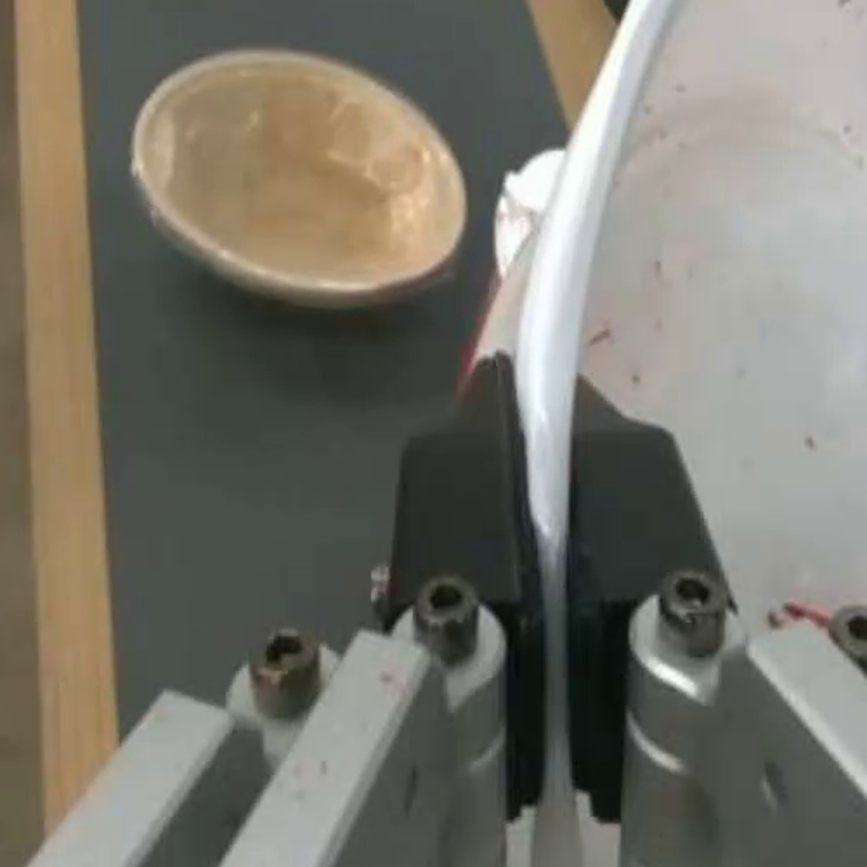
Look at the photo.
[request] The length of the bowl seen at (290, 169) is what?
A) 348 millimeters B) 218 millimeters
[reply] B
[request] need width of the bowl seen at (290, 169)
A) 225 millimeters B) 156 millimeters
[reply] B
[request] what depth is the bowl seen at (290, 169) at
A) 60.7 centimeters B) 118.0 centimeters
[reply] A
